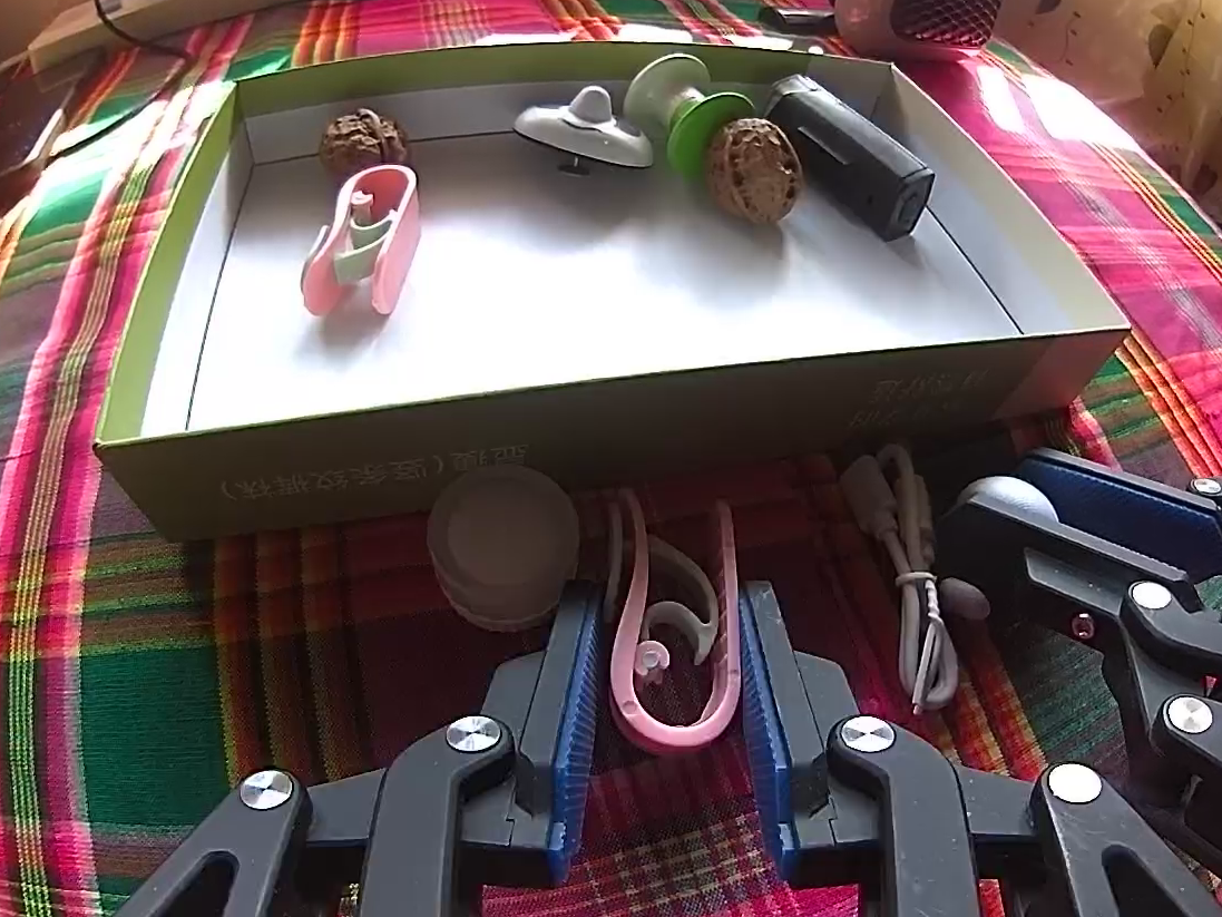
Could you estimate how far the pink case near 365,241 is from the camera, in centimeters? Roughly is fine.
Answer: 16 centimeters
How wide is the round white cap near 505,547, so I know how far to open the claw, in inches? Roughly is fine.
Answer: 1 inch
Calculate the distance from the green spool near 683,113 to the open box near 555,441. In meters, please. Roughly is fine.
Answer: 0.13 meters
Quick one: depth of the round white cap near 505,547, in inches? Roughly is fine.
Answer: 5 inches
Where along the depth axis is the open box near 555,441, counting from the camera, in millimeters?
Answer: 125 millimeters
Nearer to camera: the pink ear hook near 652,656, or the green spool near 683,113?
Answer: The pink ear hook
